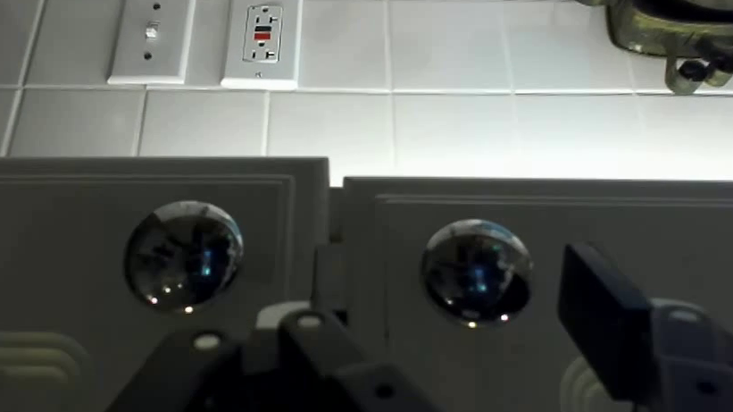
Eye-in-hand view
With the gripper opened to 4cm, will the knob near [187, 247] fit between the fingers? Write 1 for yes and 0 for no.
1
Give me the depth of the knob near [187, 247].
approximately 0.172m
